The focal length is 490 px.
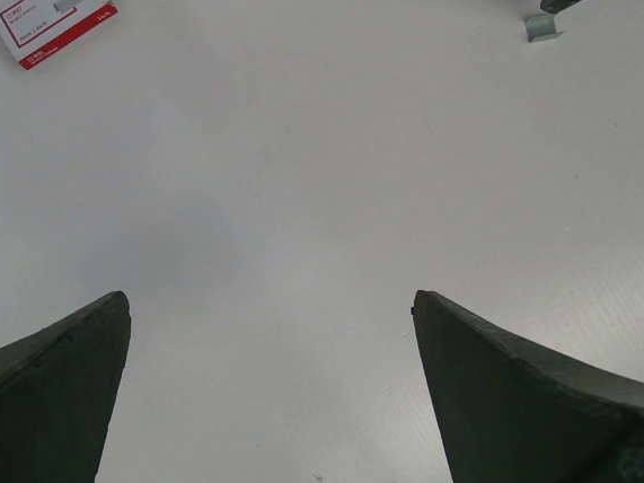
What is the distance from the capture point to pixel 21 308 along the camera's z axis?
28.5cm

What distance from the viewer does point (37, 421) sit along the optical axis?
0.09 metres

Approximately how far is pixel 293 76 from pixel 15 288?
0.22 m

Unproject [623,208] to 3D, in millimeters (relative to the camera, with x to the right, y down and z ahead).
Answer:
(172, -19, 295)

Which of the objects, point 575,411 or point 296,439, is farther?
point 296,439

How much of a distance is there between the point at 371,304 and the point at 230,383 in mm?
96

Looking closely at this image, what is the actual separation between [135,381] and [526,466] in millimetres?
251

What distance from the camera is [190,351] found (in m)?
0.29

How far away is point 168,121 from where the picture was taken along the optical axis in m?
0.29

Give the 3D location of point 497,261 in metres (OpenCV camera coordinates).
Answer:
(0.101, 0.012, 0.292)

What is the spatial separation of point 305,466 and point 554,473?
23.1cm

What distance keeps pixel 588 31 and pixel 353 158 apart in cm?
15.6

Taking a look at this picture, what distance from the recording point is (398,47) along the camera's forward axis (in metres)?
0.30

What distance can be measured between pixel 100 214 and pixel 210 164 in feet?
0.25

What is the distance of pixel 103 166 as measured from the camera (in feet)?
0.95

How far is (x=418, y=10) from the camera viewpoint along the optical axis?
0.979 ft

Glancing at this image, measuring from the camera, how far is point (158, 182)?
291 mm

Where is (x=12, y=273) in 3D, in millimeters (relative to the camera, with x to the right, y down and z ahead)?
(-193, 20, 286)

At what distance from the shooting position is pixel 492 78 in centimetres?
29.7

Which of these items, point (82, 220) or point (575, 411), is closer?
point (575, 411)

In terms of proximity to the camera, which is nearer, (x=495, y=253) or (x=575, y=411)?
(x=575, y=411)
